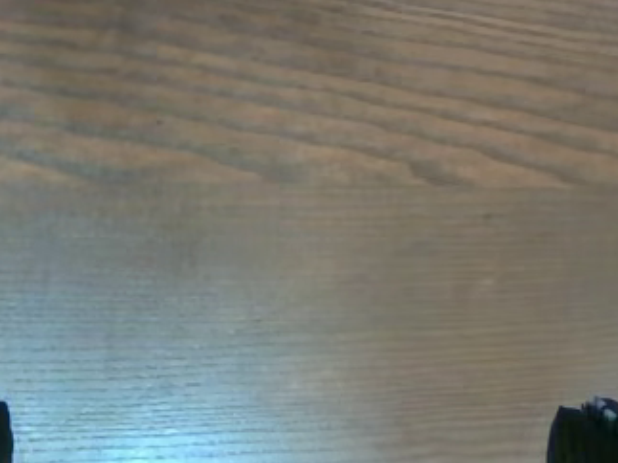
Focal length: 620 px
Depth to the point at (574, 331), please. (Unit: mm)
approximately 370 millimeters
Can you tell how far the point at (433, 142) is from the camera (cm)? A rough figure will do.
approximately 33 centimeters
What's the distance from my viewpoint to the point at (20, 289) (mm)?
approximately 271 millimeters
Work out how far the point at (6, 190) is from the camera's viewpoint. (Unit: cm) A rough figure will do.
approximately 27 centimeters
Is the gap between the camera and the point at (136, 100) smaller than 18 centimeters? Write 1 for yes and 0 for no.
0
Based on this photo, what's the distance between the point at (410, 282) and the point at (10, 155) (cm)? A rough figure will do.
approximately 21 centimeters
